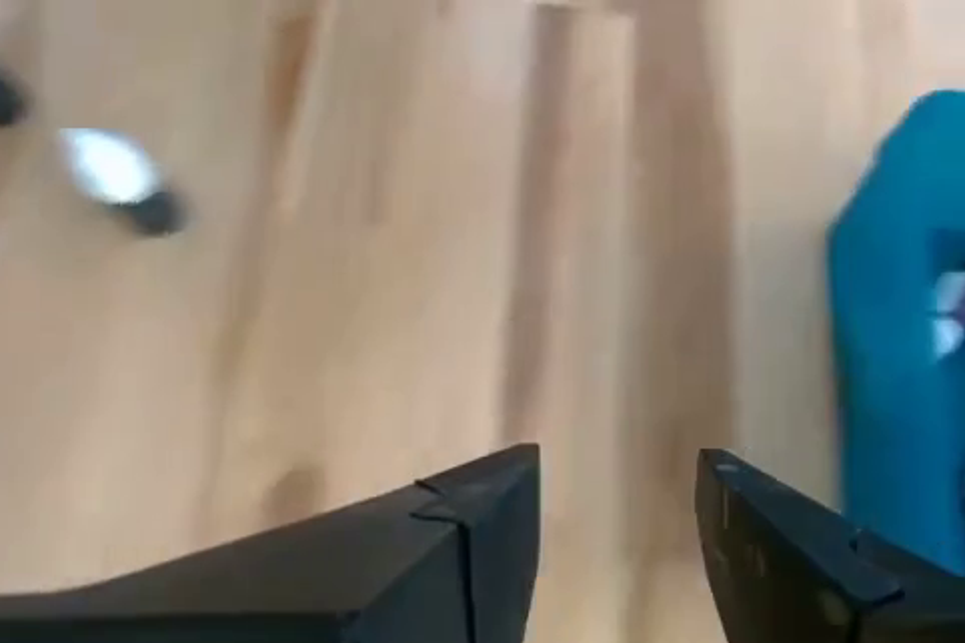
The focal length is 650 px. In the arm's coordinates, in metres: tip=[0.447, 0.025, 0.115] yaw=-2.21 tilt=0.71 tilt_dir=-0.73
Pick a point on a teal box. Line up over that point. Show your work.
Teal box: at (953, 301)
Spot straight below the gripper: (568, 536)
Offset right in the picture ≈ 0.146 m
Offset up in the picture ≈ 0.086 m
Picture right, in the arm's axes = (cos(yaw), sin(yaw)) = (cos(-2.21), sin(-2.21)) = (-0.597, -0.803)
Picture up, in the arm's axes = (-sin(yaw), cos(yaw)) = (0.803, -0.597)
Move = offset right × picture right + offset up × picture up = 0.146 × (-0.597, -0.803) + 0.086 × (0.803, -0.597) = (-0.018, -0.169) m
New position = tip + move = (0.447, 0.025) + (-0.018, -0.169) = (0.429, -0.144) m
Distance to move = √((-0.018)² + (-0.169)²) = 0.170 m
Lined up already (within 0.02 m)? 0.170 ≥ 0.02, so no
